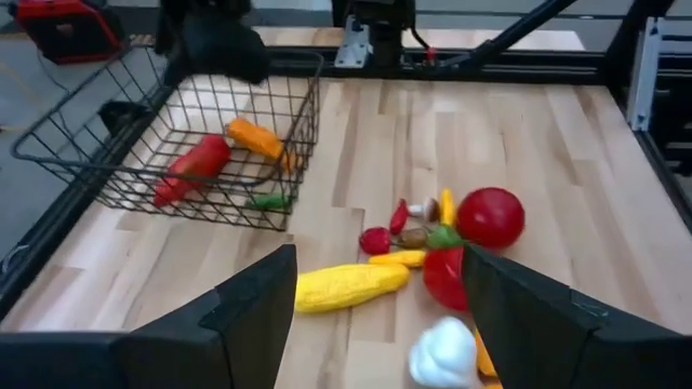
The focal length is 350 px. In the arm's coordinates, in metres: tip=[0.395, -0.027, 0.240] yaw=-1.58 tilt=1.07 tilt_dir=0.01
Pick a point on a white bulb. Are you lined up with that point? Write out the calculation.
White bulb: pixel (443, 351)
Spot straight below the gripper: below the picture
Gap right in the picture: about 0.057 m
Gap up in the picture: about 0.032 m
Picture right, in the arm's axes = (cos(yaw), sin(yaw)) = (cos(-1.58), sin(-1.58)) = (-0.009, -1.000)
Picture up, in the arm's axes = (-sin(yaw), cos(yaw)) = (1.000, -0.009)
Move = gap right * picture right + gap up * picture up = 0.057 * (-0.009, -1.000) + 0.032 * (1.000, -0.009) = (0.031, -0.057) m
Target = tip + move = (0.395, -0.027) + (0.031, -0.057) = (0.426, -0.084) m
Distance to move = sqrt(0.031^2 + (-0.057)^2) = 0.065 m
Lined up (within 0.02 m)? 0.065 >= 0.02, so no
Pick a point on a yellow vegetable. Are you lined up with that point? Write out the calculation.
Yellow vegetable: pixel (348, 286)
Spot straight below the gripper: below the picture
Gap right in the picture: about -0.018 m
Gap up in the picture: about 0.099 m
Picture right, in the arm's axes = (cos(yaw), sin(yaw)) = (cos(-1.58), sin(-1.58)) = (-0.009, -1.000)
Picture up, in the arm's axes = (-sin(yaw), cos(yaw)) = (1.000, -0.009)
Move = gap right * picture right + gap up * picture up = -0.018 * (-0.009, -1.000) + 0.099 * (1.000, -0.009) = (0.099, 0.017) m
Target = tip + move = (0.395, -0.027) + (0.099, 0.017) = (0.494, -0.010) m
Distance to move = sqrt(0.099^2 + 0.017^2) = 0.100 m
Lined up (within 0.02 m)? 0.100 >= 0.02, so no
